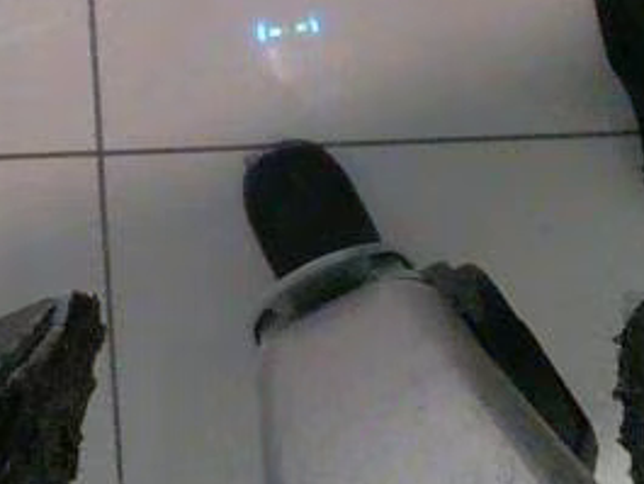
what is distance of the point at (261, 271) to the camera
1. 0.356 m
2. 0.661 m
2

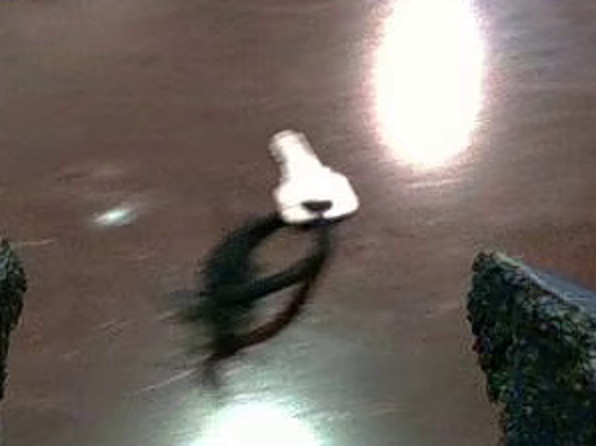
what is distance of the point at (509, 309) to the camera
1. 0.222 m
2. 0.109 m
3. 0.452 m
2

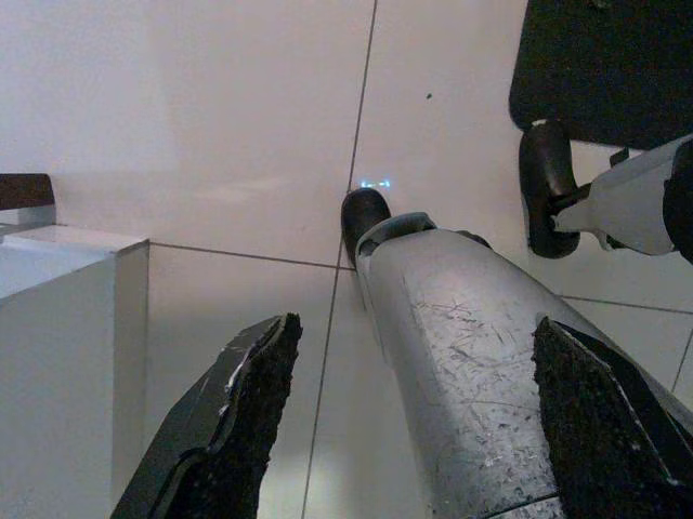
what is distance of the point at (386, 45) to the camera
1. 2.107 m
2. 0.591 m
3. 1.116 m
2

